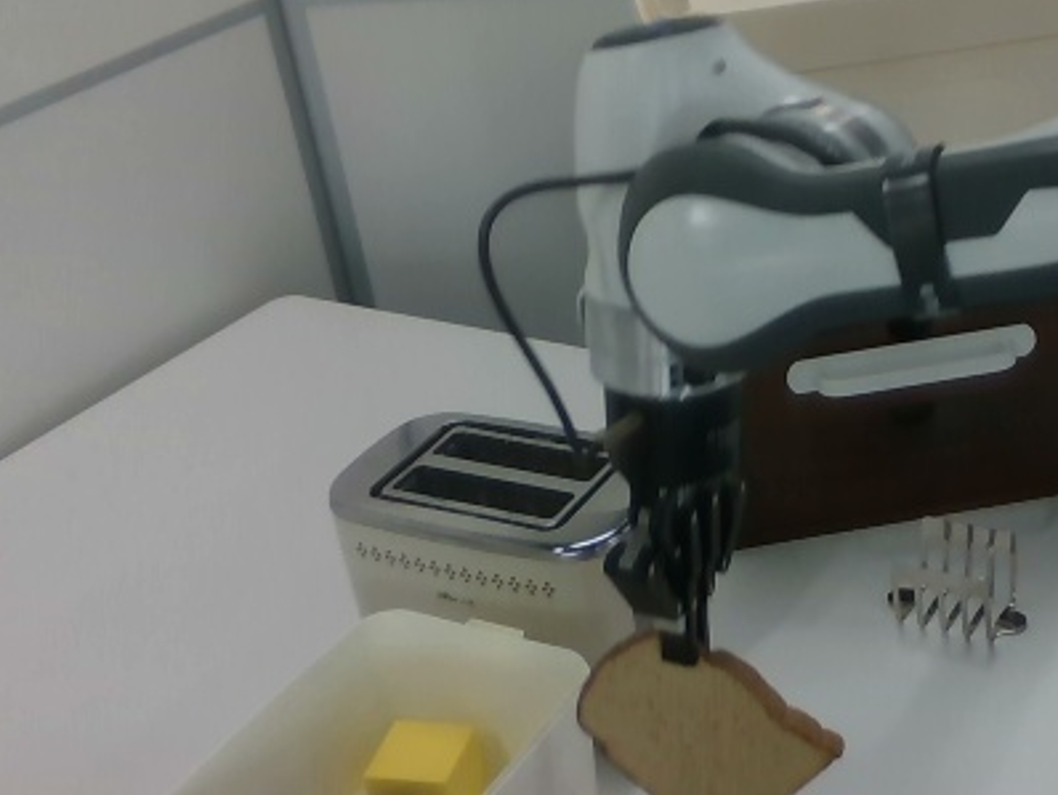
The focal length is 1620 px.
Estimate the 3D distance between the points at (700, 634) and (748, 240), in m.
0.33
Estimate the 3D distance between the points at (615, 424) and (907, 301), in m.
0.24
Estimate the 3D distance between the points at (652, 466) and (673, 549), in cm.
5.6
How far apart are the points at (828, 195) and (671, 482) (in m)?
0.25
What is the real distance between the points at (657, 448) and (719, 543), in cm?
9.5
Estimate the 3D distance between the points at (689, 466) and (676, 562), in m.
0.07
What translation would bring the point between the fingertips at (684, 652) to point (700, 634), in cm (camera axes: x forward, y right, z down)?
-0.5, 1.0, -1.1
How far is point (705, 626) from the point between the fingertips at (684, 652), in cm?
2.2
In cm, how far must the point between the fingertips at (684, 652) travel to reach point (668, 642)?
2.4
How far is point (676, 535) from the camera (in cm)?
89.5
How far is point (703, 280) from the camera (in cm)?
68.9
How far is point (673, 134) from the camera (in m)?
0.78
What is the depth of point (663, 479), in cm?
86.7
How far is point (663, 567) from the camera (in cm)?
91.5
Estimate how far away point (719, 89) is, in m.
0.78
